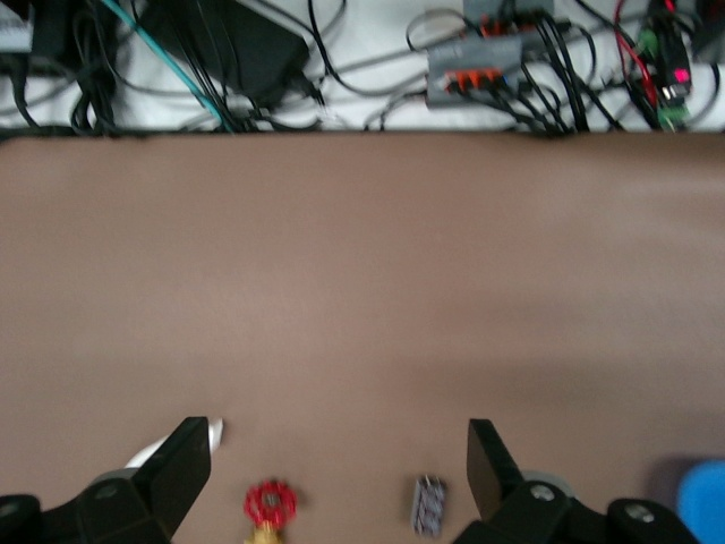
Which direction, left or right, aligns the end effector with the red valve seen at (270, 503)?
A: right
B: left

B

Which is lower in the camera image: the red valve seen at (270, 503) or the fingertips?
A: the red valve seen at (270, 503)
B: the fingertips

A

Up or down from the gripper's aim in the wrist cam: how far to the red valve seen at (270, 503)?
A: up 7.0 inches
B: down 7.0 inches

B

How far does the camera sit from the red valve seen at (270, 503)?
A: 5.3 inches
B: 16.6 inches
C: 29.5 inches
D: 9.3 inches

B

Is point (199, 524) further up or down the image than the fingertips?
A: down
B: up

A

